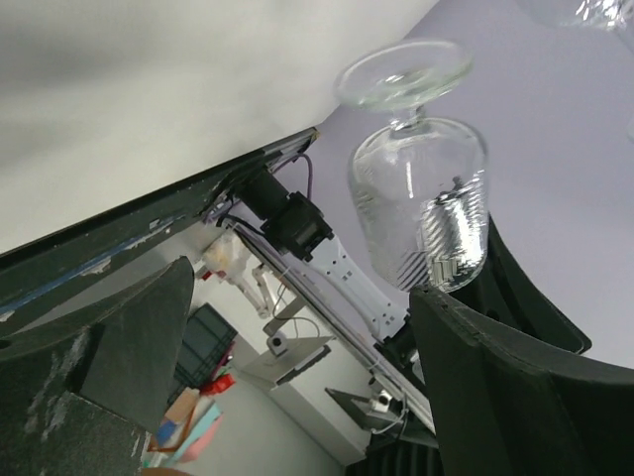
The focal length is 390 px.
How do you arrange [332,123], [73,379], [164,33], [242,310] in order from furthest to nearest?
1. [242,310]
2. [332,123]
3. [164,33]
4. [73,379]

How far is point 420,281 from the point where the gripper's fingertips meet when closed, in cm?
8.3

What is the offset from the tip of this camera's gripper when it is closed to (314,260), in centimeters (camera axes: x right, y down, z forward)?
(-0.1, 0.8, 43.4)

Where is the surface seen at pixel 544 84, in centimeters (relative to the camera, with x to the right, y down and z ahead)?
(41.8, -29.3, 71.4)

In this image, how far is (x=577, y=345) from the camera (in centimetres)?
23.3

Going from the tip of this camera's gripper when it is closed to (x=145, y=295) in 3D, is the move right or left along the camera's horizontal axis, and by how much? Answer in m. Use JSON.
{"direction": "left", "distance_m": 0.045}

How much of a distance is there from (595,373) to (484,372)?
0.03m

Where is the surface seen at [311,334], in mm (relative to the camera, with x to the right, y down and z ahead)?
(-21, 244, 1032)

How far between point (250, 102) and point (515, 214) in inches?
26.67

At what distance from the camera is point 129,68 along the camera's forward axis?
16.0cm

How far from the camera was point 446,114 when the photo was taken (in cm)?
77.7

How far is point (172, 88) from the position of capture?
0.661ft

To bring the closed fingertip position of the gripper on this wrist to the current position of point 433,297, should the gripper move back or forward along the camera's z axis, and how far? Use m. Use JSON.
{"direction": "back", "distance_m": 0.025}

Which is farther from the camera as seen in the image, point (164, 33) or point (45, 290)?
point (45, 290)

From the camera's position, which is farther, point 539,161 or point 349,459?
point 349,459

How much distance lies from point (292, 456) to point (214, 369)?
0.99m

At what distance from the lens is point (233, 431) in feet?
8.75

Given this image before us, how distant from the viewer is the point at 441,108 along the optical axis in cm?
77.5

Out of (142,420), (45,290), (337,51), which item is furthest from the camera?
(337,51)

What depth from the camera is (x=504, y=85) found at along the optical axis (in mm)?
731

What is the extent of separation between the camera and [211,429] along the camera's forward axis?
2.40 m

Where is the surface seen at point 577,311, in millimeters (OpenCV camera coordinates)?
(554, 149, 826)

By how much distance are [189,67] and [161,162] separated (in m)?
0.10

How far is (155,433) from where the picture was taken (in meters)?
0.11

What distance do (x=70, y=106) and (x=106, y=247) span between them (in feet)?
0.71

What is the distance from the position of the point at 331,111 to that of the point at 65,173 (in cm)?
63.2
